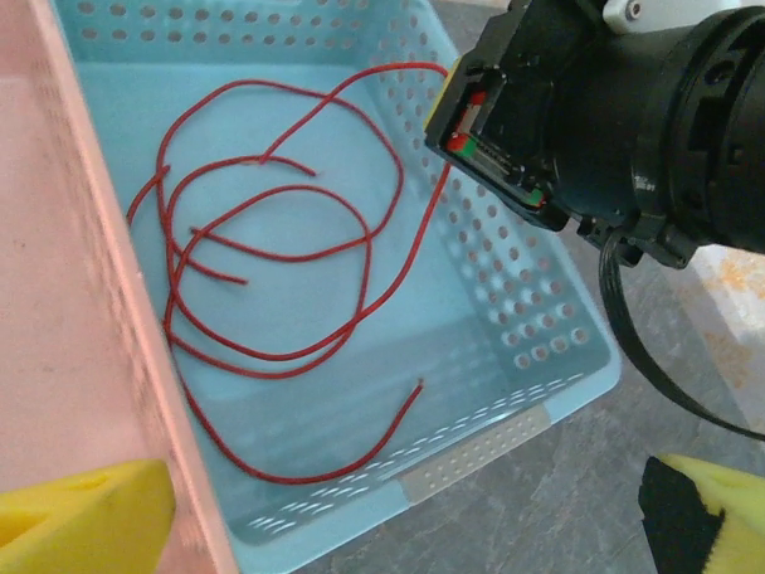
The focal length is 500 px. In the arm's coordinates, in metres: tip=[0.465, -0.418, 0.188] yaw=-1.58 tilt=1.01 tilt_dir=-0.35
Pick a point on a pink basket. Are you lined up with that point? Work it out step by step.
Pink basket: at (76, 310)
Going straight down, the gripper lands at: (249, 518)
Gap right in the image ≈ -0.087 m
Gap up in the image ≈ 0.087 m
Image right, in the arm's axes = (cos(yaw), sin(yaw)) = (cos(-1.58), sin(-1.58)) = (-0.009, -1.000)
Image up, in the arm's axes = (-sin(yaw), cos(yaw)) = (1.000, -0.009)
Move = gap right · image right + gap up · image up = -0.087 · (-0.009, -1.000) + 0.087 · (1.000, -0.009) = (0.088, 0.086) m
Target = tip + move = (0.465, -0.418) + (0.088, 0.086) = (0.553, -0.332) m
Length of the move = √(0.088² + 0.086²) = 0.123 m
Lined up (within 0.02 m)? 0.123 ≥ 0.02, so no
